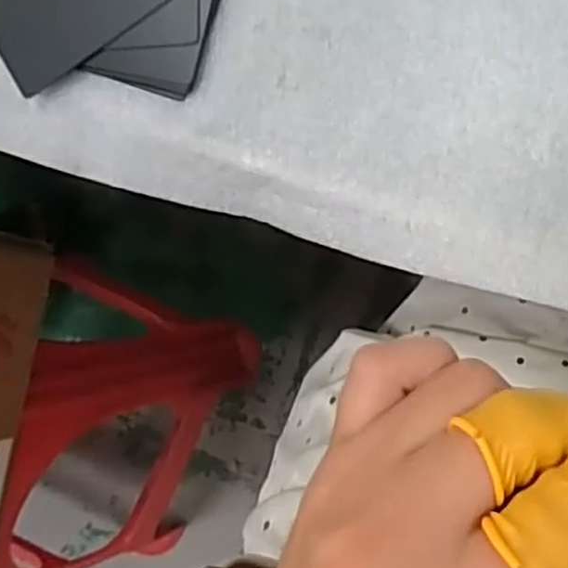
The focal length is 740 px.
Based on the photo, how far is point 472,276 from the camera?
284 mm

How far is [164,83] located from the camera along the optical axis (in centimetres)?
32.6

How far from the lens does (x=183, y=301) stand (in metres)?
1.264

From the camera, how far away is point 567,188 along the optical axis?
269 millimetres

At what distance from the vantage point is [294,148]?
12.35 inches

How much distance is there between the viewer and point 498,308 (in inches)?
17.17

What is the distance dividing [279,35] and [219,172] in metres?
0.064

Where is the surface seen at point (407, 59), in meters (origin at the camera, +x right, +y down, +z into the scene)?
(0.051, -0.093, 0.297)

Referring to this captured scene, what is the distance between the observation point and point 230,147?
0.324 meters

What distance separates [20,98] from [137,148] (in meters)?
0.058

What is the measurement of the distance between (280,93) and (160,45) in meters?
0.058

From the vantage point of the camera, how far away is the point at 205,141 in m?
0.329

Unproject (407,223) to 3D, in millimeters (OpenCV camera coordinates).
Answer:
(51, -25, 297)

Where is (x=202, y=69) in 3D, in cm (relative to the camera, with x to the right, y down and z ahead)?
(-3.3, -9.3, 32.4)

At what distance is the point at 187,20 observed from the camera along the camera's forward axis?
32.3 cm
